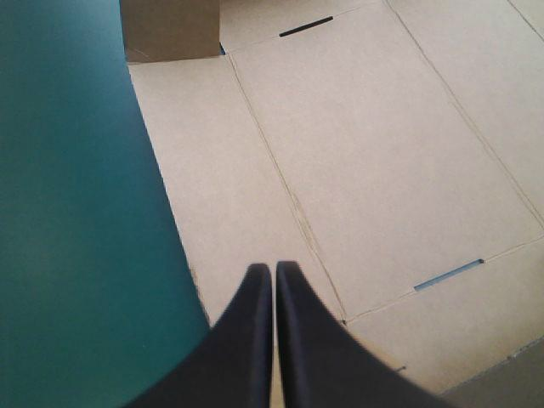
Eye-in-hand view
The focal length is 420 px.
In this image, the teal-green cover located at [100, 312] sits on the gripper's left.
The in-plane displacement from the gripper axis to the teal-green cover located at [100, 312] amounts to 132 mm left and 142 mm down.
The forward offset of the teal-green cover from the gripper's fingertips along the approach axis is 177 mm.
